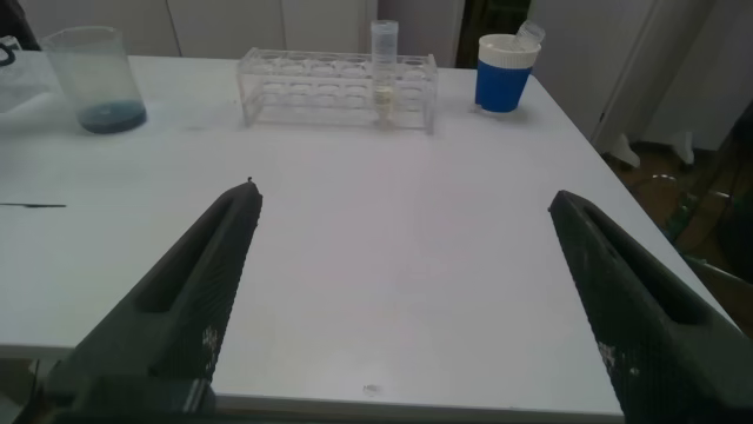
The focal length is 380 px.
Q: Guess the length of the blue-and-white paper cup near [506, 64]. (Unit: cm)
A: 9.8 cm
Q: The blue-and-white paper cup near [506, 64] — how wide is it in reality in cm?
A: 6.5 cm
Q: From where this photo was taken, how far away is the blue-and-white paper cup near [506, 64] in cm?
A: 47.2 cm
